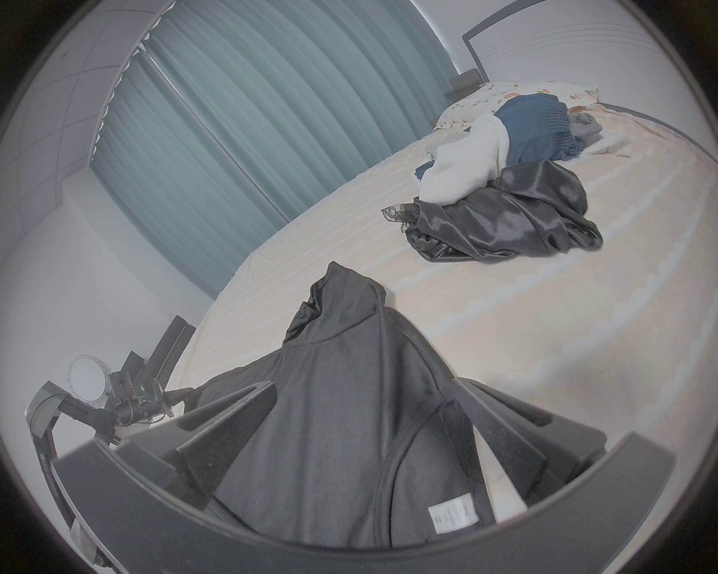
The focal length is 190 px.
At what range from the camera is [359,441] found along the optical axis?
0.456ft

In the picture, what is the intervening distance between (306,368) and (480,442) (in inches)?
7.93

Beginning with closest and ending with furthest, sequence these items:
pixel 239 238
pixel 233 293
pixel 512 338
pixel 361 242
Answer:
pixel 512 338 < pixel 361 242 < pixel 233 293 < pixel 239 238

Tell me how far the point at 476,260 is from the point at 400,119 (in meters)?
1.454

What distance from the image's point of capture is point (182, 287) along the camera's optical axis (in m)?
1.870

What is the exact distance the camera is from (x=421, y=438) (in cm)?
11.9

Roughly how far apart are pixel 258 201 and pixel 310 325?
1.603m

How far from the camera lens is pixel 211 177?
1264 mm

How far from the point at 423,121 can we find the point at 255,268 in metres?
1.484

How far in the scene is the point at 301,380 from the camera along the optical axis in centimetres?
22.3

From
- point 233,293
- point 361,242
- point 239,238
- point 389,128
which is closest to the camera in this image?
point 361,242

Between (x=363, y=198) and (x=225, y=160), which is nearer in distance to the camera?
(x=363, y=198)

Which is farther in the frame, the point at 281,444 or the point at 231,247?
the point at 231,247

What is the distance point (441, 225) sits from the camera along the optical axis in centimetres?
21.3

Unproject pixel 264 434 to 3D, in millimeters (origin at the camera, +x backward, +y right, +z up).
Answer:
(-192, -117, -182)

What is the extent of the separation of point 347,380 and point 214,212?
6.561 feet

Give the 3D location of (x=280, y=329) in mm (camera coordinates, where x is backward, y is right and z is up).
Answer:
(-344, -146, -78)

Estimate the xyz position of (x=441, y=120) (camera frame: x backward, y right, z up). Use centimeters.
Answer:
(-78.0, 43.2, 87.9)

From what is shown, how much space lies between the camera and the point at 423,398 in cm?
13.8

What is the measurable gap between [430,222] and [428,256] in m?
0.045

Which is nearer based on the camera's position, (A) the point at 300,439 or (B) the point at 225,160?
(A) the point at 300,439

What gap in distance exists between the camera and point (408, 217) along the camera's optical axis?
257mm

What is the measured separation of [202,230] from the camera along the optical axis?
5.124 ft
